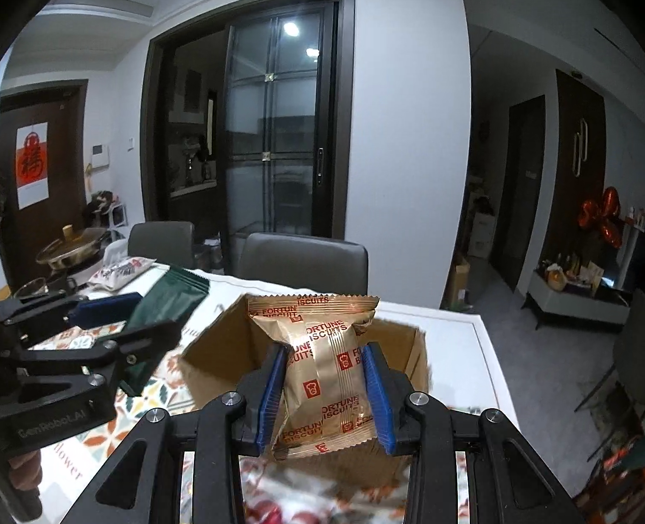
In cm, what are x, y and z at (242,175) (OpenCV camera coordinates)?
(-49.4, -53.6, 150.3)

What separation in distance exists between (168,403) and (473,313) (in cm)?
212.1

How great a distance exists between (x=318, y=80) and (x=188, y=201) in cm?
157.7

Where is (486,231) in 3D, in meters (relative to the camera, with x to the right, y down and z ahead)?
(2.112, -0.421, 2.893)

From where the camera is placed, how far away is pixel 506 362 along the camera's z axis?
4.224ft

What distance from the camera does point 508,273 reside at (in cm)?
239.4

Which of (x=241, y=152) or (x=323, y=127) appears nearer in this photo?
(x=323, y=127)

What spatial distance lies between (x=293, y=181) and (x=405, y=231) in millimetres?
681

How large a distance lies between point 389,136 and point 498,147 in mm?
2640

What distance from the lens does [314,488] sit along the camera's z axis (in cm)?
21.6

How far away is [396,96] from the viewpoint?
1.04 m

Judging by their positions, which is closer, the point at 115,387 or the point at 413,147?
the point at 115,387

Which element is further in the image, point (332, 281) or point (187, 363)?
point (332, 281)

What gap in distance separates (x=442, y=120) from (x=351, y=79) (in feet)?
1.57

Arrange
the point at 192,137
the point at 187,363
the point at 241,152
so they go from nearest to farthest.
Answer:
1. the point at 187,363
2. the point at 241,152
3. the point at 192,137

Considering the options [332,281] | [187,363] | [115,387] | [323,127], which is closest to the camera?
[115,387]

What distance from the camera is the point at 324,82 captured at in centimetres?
116.4

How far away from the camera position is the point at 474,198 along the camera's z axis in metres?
3.04

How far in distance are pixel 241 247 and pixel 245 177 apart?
18.82 inches

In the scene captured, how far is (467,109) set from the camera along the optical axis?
966mm

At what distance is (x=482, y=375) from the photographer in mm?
376

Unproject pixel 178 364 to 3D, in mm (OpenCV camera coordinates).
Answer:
(-136, 94, 207)

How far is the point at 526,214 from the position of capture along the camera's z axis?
2.06m
